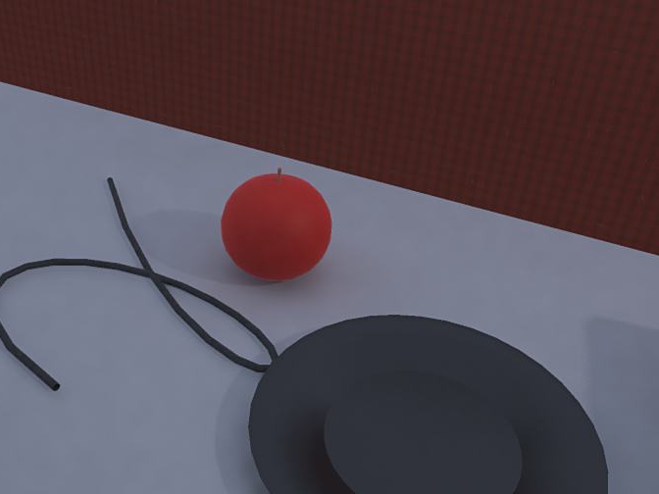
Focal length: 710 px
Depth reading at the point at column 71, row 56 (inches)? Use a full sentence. The depth at the point at column 71, row 56 is 42.5 inches.
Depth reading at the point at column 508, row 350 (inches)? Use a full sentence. The depth at the point at column 508, row 350 is 17.3 inches.
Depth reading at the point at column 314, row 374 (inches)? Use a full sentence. The depth at the point at column 314, row 374 is 16.2 inches.
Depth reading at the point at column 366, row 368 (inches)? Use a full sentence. The depth at the point at column 366, row 368 is 16.8 inches.
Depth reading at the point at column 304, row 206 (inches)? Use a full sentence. The depth at the point at column 304, row 206 is 18.4 inches.
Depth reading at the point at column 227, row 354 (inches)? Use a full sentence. The depth at the point at column 227, row 354 is 16.9 inches.
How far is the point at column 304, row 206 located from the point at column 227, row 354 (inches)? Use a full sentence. The distance of the point at column 304, row 206 from the point at column 227, row 354 is about 4.3 inches.
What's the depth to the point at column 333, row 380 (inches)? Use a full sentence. The point at column 333, row 380 lies at roughly 16.3 inches from the camera.
